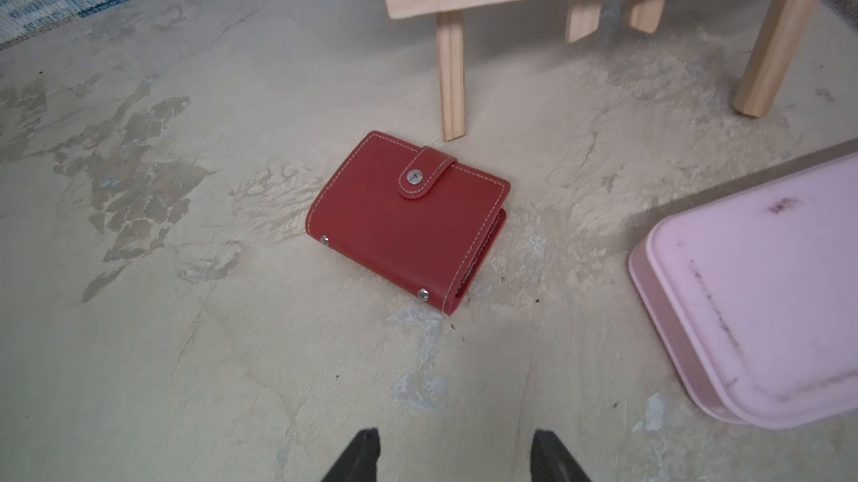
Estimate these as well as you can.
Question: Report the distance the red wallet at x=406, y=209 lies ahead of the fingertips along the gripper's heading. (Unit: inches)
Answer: approx. 4.8 inches

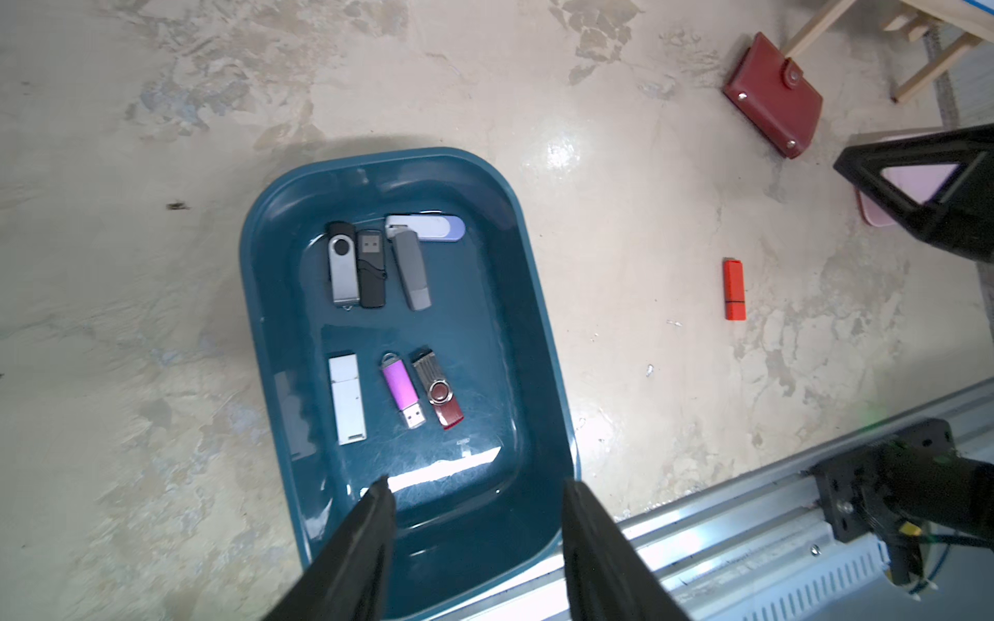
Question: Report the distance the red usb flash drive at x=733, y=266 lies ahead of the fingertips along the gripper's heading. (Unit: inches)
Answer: approx. 10.0 inches

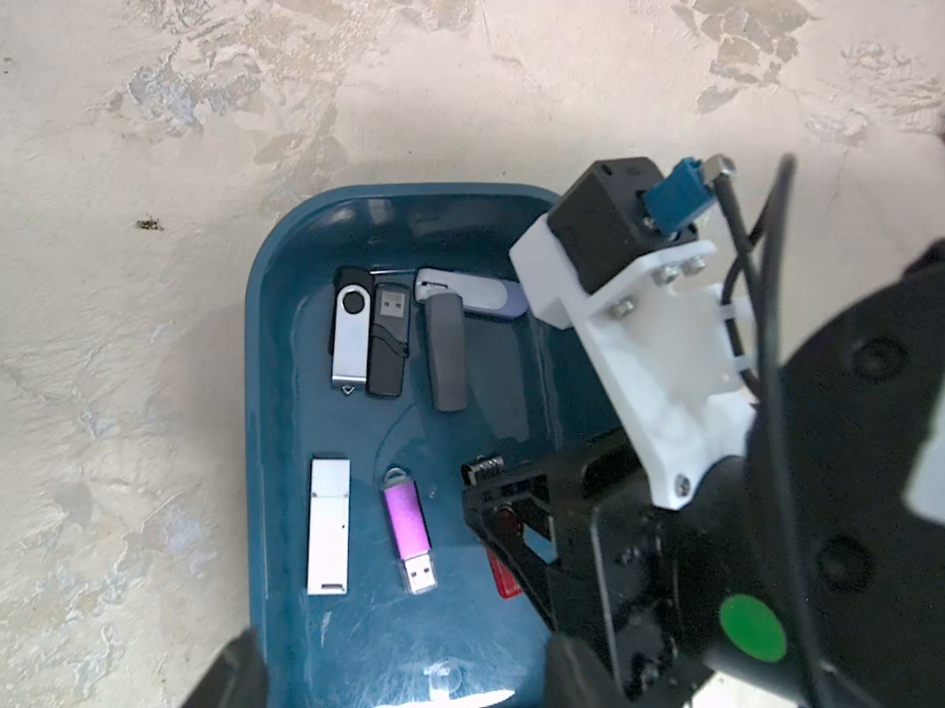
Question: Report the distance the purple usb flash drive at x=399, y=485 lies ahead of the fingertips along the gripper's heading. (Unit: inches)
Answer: approx. 6.2 inches

